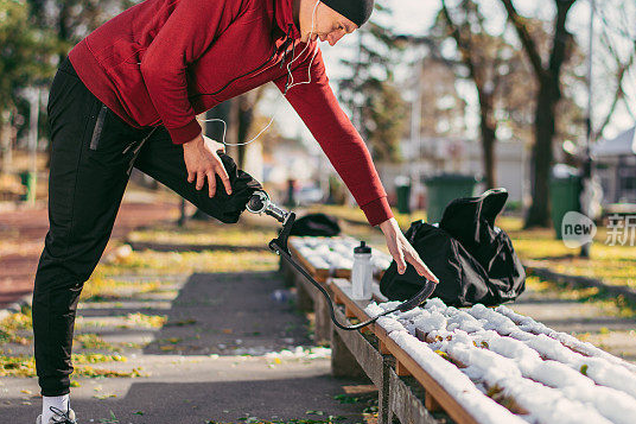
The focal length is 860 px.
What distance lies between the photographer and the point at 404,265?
12.0 ft

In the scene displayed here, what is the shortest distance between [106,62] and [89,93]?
0.54 ft

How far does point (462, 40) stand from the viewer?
2232 centimetres

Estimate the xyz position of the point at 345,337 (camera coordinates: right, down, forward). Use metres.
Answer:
(0.15, 0.66, 4.48)

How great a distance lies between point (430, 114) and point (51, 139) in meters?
65.0

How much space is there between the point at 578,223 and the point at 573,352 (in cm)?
1236

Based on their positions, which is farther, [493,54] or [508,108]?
[508,108]

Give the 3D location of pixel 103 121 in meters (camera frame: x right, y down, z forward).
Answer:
(-0.86, -0.36, 3.47)

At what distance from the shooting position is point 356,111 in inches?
1860

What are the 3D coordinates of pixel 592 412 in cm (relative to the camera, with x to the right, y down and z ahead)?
(71, 52, 219)

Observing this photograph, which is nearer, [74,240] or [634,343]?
[74,240]

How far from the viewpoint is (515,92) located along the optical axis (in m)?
50.2

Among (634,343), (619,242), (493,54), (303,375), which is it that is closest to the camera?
(303,375)

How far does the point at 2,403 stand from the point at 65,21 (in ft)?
133

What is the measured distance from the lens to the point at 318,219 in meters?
9.57

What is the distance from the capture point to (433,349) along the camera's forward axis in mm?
3135

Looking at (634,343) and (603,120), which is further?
(603,120)

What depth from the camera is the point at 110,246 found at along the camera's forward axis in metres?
14.9

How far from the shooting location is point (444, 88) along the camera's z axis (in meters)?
65.9

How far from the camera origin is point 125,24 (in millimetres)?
3456

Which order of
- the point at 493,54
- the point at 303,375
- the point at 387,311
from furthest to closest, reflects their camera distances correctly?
the point at 493,54
the point at 303,375
the point at 387,311

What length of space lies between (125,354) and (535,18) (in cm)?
3164

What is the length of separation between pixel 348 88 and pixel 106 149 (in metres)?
43.6
